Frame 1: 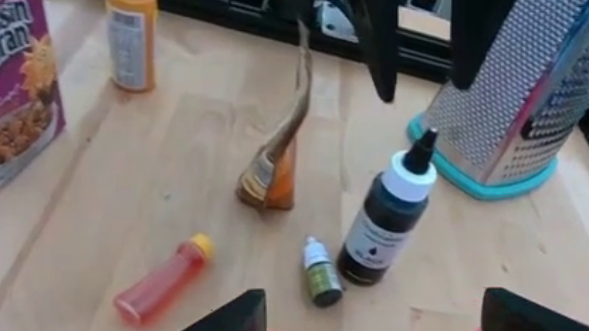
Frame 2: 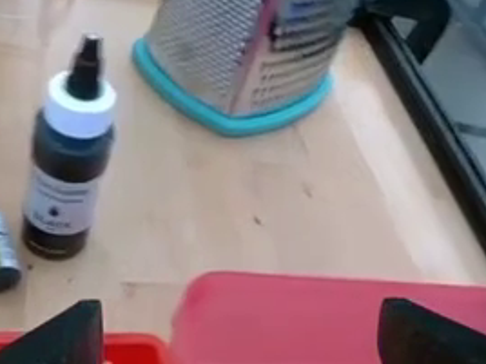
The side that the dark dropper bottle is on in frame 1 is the right.
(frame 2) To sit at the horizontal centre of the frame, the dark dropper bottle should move right.
